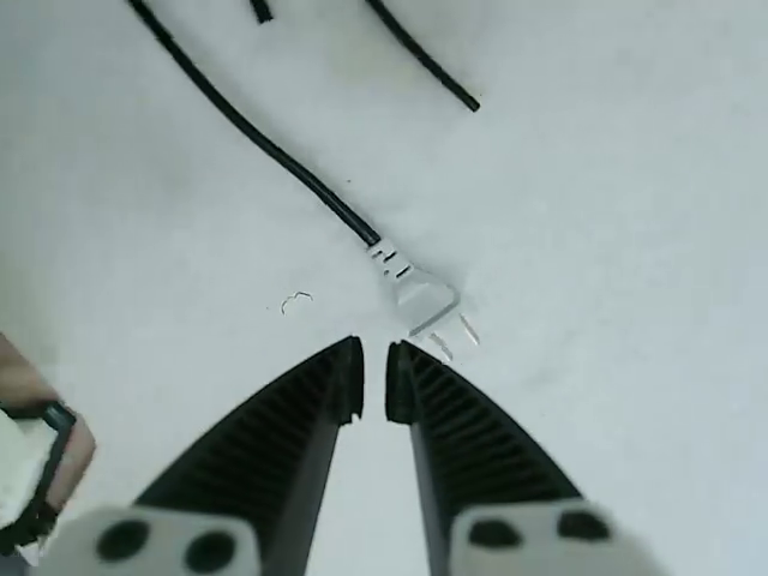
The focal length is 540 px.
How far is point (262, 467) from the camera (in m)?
0.09
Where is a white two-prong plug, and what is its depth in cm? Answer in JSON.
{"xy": [427, 300], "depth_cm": 20.6}
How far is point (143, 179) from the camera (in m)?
0.18
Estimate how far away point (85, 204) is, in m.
0.18
